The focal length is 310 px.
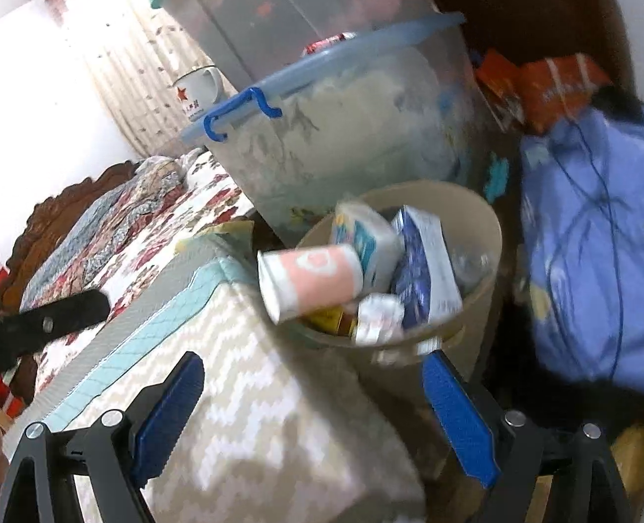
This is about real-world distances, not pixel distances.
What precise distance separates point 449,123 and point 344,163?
0.186 metres

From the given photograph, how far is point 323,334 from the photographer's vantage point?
0.235 meters

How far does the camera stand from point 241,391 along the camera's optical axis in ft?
0.676

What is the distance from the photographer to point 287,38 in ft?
1.194

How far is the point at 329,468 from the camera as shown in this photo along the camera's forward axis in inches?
5.29

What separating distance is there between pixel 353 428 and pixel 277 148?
0.398 m

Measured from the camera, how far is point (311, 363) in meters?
0.226

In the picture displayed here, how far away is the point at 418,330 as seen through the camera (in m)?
0.202

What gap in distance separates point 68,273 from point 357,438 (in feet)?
6.118

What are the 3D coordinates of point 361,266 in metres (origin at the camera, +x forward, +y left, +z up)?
(0.275, -0.036, -0.005)

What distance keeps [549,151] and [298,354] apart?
0.619 metres

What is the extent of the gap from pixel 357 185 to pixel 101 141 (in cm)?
256.6

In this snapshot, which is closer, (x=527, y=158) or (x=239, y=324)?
(x=239, y=324)

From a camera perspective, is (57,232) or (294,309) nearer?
(294,309)

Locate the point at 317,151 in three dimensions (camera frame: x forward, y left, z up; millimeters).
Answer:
(408, 5, 154)

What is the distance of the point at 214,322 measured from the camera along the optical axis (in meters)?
0.297

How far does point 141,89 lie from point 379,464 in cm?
215.5

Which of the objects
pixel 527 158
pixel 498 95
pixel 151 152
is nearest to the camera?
pixel 527 158

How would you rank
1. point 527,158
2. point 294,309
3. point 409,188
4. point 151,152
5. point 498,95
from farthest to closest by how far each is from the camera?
1. point 151,152
2. point 498,95
3. point 527,158
4. point 409,188
5. point 294,309

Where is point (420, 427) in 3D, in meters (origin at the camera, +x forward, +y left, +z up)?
(0.332, -0.127, -0.208)

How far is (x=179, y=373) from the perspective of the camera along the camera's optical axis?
0.093 m

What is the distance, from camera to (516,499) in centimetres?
4.1
